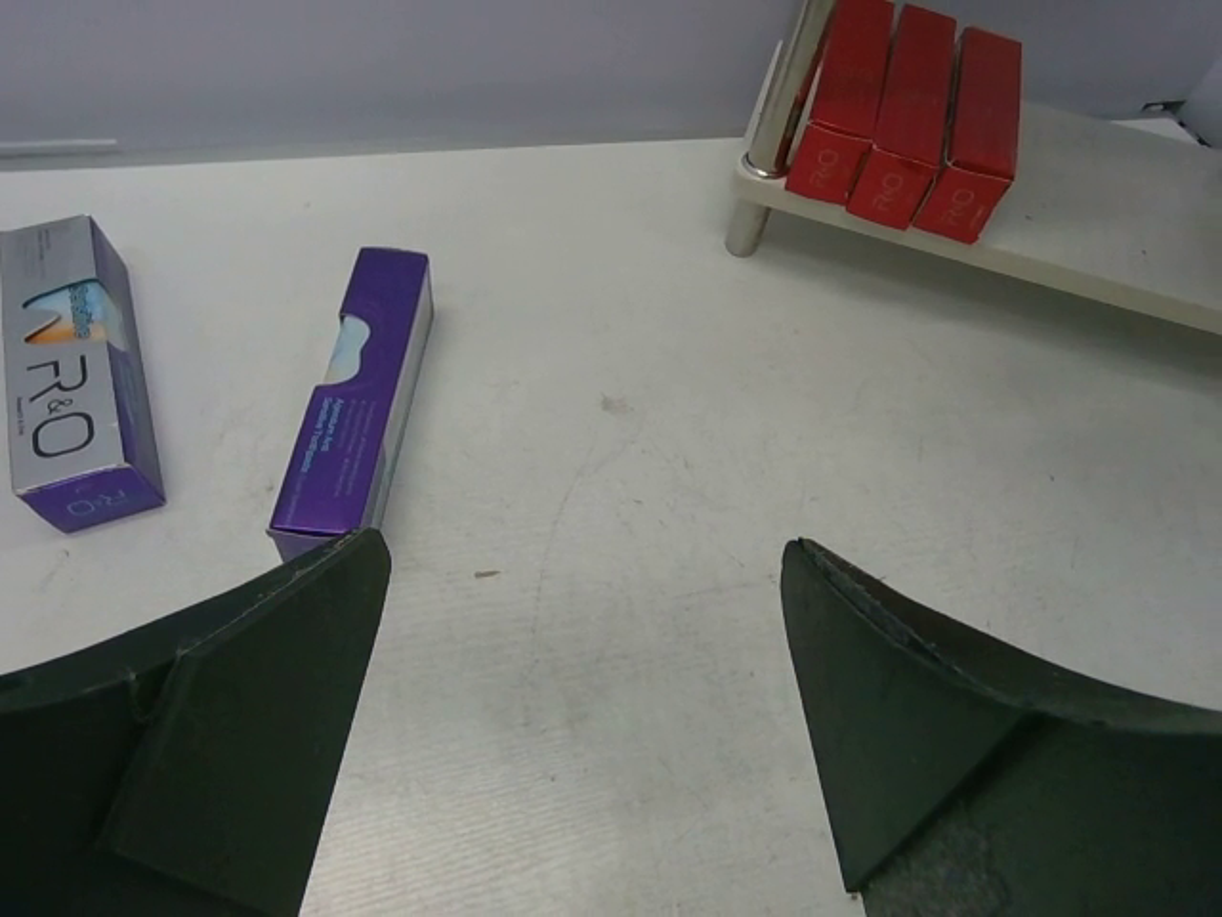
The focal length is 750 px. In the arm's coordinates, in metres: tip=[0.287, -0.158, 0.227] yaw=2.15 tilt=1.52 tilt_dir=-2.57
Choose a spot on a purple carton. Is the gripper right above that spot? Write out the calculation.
Purple carton: pixel (83, 447)
Going straight down, the gripper lands at: (541, 798)
Gap right in the picture ~ -0.224 m
Gap up in the picture ~ 0.132 m
Picture right, in the arm's axes = (cos(yaw), sin(yaw)) = (cos(2.15), sin(2.15)) = (-0.547, 0.837)
Picture up, in the arm's axes = (-sin(yaw), cos(yaw)) = (-0.837, -0.547)
Move = gap right * picture right + gap up * picture up = -0.224 * (-0.547, 0.837) + 0.132 * (-0.837, -0.547) = (0.012, -0.260) m
Goal = tip + move = (0.287, -0.158) + (0.012, -0.260) = (0.299, -0.418) m
Distance to move = sqrt(0.012**2 + (-0.260)**2) = 0.260 m
Lined up (within 0.02 m)? 0.260 >= 0.02, so no
